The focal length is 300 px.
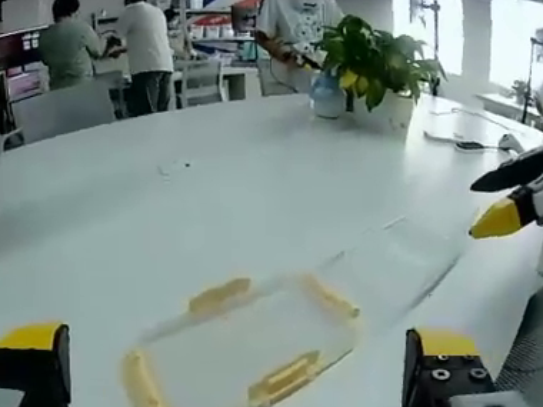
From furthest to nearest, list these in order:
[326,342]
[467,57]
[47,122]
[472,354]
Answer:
[467,57]
[47,122]
[326,342]
[472,354]

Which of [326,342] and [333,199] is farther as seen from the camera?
[333,199]

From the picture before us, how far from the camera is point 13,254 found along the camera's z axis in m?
0.307

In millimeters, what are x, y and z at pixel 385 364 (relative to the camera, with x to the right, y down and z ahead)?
(97, 134, 214)

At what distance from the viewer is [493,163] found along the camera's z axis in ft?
2.132

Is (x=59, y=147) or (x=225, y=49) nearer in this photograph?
(x=59, y=147)

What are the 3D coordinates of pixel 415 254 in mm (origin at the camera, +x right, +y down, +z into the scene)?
(178, 64, 341)

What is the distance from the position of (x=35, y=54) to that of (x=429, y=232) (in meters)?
3.845

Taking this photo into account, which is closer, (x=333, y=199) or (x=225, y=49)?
(x=333, y=199)

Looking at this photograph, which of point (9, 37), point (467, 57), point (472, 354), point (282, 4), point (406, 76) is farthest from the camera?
point (467, 57)

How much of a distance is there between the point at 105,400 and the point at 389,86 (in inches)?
34.53

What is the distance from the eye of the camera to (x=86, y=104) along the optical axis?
1.192 meters

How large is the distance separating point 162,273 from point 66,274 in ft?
0.405

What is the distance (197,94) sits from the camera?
3.221m

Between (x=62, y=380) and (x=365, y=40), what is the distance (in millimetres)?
907

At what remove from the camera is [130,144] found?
2.383 ft

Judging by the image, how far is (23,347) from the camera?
6.7 centimetres

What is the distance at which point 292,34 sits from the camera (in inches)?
59.36

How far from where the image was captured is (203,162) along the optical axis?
0.606 m

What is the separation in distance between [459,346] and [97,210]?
48.6cm

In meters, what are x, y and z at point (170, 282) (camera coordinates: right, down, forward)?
(-0.105, 0.084, 0.301)

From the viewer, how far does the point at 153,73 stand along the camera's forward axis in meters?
2.352

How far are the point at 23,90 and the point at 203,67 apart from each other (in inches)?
84.68
